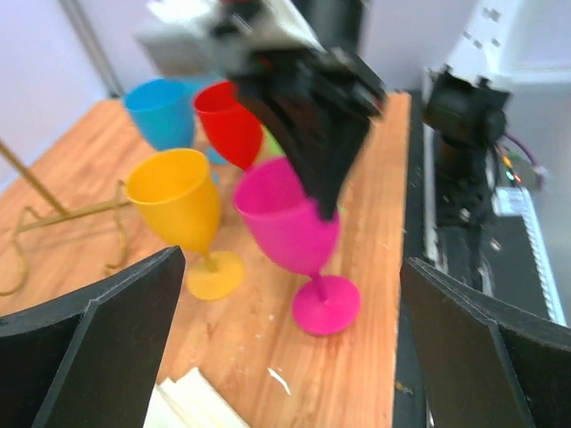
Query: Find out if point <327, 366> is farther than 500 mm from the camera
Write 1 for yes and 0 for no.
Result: 0
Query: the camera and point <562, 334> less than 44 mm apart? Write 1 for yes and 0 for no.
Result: 0
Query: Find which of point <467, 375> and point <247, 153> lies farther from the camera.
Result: point <247, 153>
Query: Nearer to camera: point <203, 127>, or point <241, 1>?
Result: point <241, 1>
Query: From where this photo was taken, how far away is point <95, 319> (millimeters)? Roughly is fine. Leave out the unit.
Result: 85
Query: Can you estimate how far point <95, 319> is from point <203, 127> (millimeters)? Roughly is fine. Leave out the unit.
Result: 402
